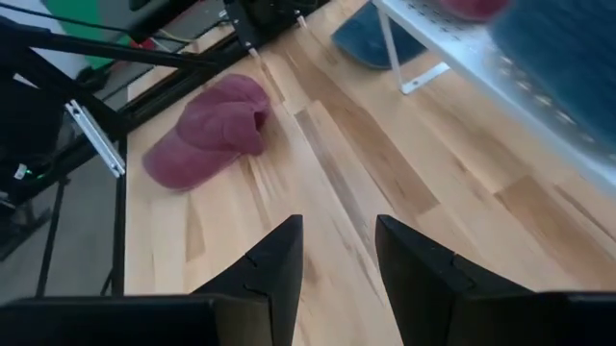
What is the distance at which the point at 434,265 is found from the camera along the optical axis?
0.068 metres

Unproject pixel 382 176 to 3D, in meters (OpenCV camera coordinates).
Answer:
(0.077, 0.002, 0.355)

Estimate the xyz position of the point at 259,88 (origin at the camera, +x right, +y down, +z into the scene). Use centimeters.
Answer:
(-8.5, -13.3, 48.2)

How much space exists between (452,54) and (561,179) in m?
0.166

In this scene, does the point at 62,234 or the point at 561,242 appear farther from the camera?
the point at 62,234

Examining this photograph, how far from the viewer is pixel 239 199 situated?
0.422 meters

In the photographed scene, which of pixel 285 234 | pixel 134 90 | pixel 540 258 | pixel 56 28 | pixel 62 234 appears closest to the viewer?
pixel 285 234

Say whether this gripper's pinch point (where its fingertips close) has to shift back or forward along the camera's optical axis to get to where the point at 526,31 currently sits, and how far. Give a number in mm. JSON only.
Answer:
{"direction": "forward", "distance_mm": 55}

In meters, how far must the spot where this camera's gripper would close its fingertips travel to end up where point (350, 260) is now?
0.225

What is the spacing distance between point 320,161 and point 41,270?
2258 millimetres

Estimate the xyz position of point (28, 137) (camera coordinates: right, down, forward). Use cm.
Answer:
(-60.9, -7.9, 65.8)

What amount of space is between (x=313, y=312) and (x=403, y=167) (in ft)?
0.595

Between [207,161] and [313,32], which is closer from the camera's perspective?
[207,161]

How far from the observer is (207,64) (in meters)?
0.592

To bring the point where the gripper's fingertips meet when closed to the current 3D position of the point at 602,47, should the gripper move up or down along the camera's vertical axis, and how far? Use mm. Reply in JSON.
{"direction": "up", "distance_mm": 76}

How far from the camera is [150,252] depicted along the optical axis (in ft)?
1.430

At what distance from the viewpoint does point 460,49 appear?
221 mm

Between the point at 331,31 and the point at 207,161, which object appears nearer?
the point at 207,161

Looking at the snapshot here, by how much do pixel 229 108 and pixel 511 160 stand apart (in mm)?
341

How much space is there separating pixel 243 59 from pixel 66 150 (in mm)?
427

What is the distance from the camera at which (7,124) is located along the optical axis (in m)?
0.641

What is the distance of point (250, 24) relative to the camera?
59.1 cm

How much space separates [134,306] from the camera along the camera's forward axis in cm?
3.5

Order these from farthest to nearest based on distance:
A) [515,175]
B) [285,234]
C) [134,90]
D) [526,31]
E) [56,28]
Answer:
[134,90] → [56,28] → [515,175] → [526,31] → [285,234]

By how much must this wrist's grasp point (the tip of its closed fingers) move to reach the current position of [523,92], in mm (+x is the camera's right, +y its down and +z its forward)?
(114, -68, 76)

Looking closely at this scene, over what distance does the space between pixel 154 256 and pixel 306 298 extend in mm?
241

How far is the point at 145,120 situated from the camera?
0.618 meters
